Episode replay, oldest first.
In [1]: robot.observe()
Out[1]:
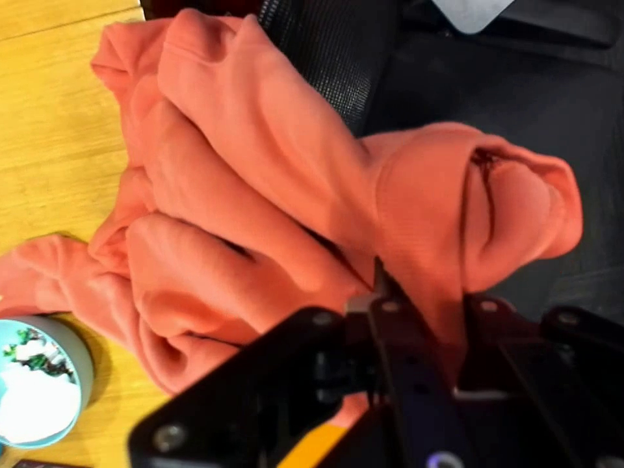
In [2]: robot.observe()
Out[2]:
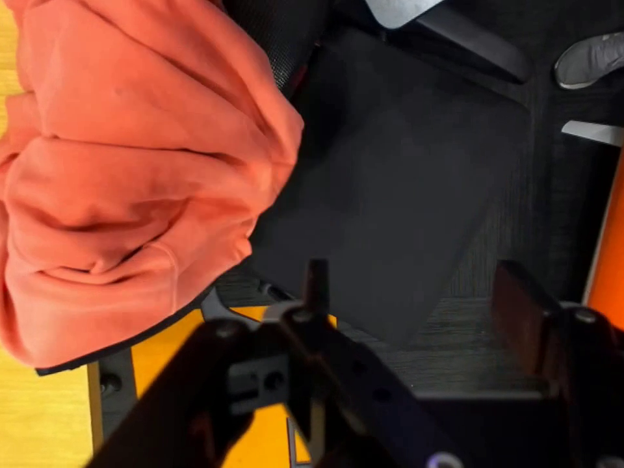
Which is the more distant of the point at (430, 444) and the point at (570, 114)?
point at (570, 114)
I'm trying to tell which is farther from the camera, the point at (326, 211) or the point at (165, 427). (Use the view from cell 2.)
point at (326, 211)
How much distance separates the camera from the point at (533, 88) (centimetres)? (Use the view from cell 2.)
129.6
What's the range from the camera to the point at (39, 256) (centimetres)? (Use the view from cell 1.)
61.3
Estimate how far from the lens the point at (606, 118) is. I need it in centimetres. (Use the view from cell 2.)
130.1
